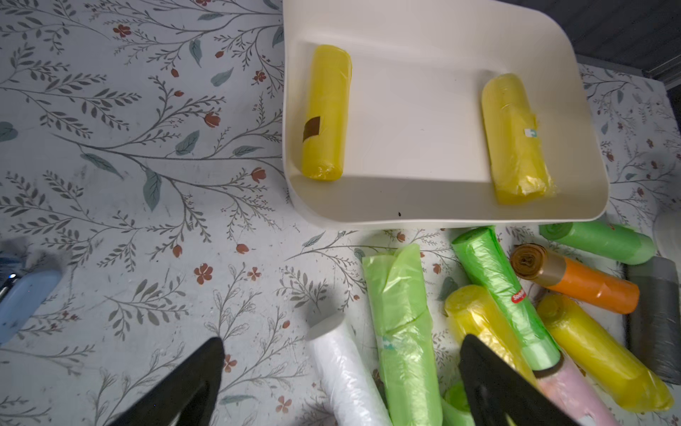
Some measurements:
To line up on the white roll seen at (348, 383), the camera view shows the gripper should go down.
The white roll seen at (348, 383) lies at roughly 19 cm from the camera.
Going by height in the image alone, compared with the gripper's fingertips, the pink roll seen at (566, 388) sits lower.
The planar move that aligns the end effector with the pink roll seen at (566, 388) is 23 cm right and 17 cm down.
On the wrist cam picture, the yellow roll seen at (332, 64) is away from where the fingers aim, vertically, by 10 cm up.
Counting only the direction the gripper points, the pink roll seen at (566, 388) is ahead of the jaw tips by 8 cm.
